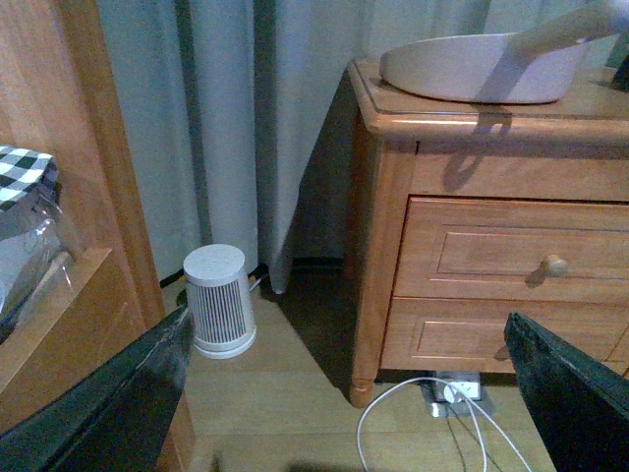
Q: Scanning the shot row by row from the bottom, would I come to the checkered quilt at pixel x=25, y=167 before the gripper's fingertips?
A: no
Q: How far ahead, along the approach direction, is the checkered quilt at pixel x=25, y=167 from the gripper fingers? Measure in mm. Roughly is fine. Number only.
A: 209
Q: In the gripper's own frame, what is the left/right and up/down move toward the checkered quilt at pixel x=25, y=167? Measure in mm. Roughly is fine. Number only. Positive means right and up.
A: -229, -30
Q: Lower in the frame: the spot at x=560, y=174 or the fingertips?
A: the fingertips
